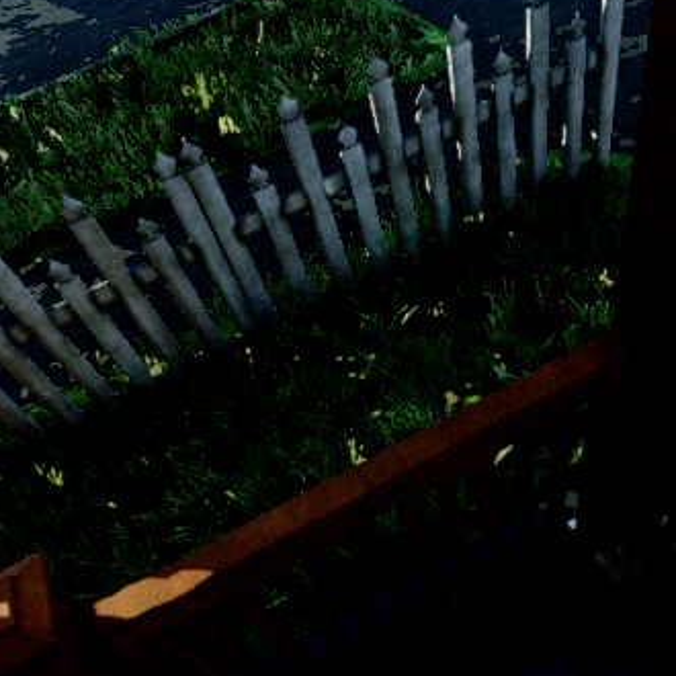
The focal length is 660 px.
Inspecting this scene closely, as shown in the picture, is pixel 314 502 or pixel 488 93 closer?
pixel 314 502

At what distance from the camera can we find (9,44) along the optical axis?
7.51 meters

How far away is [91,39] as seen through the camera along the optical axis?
7040 mm

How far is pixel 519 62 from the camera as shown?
454 centimetres

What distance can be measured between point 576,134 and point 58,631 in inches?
124

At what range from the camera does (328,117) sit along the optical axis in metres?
4.69

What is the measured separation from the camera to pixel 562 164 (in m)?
3.37

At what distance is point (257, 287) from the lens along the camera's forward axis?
9.97ft

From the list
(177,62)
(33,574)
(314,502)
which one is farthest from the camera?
(177,62)

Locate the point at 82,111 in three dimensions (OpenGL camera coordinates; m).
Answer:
(-1.93, 1.70, -5.25)

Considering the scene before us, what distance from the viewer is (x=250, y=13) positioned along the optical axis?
21.4ft

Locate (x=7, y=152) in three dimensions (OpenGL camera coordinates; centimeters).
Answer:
(-273, 151, -570)

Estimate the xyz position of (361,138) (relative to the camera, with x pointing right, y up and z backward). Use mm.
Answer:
(163, 1274, -4390)

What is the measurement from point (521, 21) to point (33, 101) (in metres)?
4.35

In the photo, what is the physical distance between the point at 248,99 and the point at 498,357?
3.08 m

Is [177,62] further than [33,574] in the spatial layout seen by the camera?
Yes

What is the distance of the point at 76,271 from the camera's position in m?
4.17

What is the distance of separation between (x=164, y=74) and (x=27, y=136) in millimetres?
1190

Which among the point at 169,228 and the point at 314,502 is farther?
the point at 169,228

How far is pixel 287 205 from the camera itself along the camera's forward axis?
286 centimetres

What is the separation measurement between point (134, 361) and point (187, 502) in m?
0.74

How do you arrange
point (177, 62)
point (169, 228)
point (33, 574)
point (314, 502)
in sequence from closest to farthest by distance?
1. point (33, 574)
2. point (314, 502)
3. point (169, 228)
4. point (177, 62)

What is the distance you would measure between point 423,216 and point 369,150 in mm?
876
